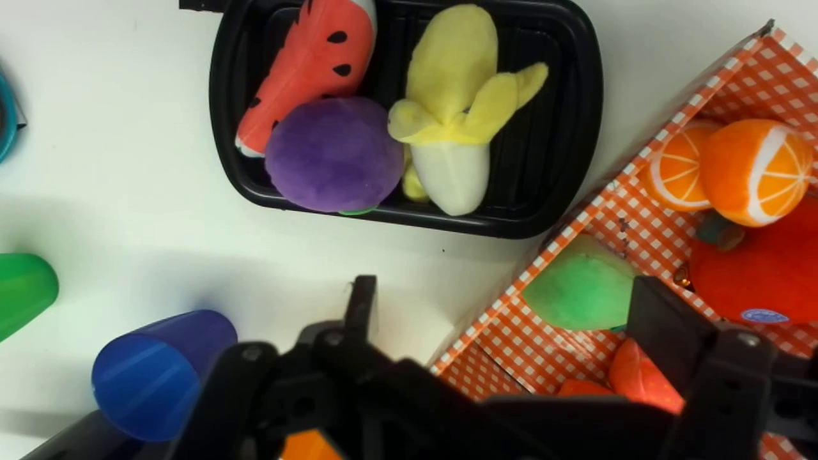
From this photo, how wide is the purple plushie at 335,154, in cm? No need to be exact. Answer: 8 centimeters.
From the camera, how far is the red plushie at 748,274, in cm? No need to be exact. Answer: 26 centimeters.
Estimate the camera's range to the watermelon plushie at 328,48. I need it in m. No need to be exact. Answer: 0.28 meters.
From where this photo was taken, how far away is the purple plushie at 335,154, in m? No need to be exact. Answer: 0.27 meters.
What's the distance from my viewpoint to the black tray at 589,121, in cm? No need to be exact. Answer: 30 centimeters.
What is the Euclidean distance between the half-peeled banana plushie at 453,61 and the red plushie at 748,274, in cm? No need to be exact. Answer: 21 centimeters.
